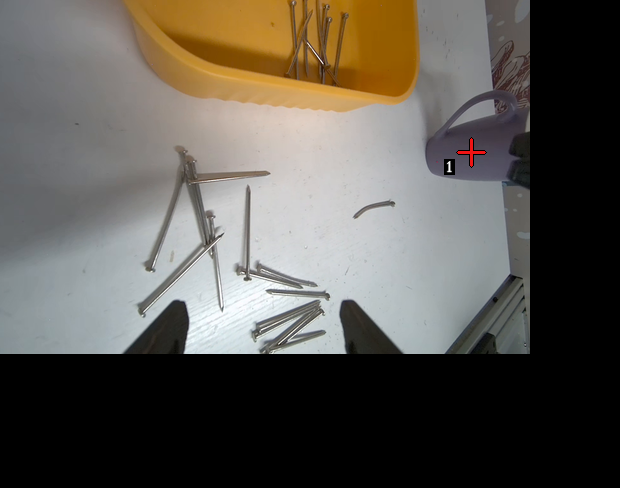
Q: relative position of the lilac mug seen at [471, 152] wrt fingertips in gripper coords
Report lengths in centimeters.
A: 26.2 cm right, 0.2 cm up, 20.2 cm forward.
